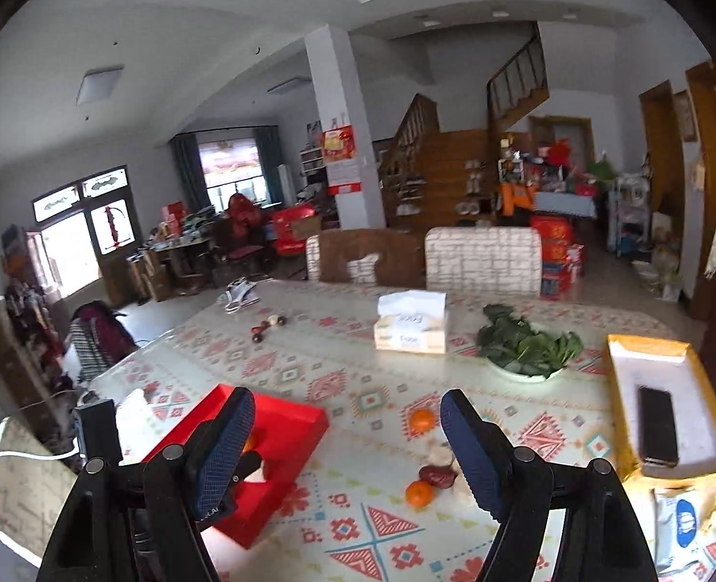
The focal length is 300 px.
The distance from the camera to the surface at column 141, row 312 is three hundred fifty-two centimetres.
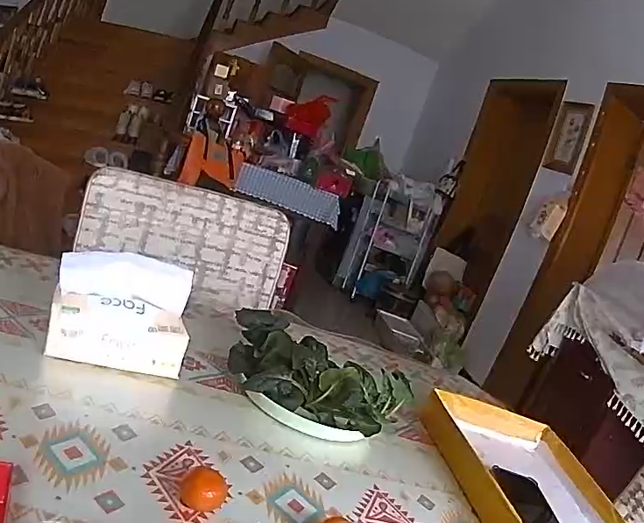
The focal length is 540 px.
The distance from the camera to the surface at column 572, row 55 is three hundred fourteen centimetres.
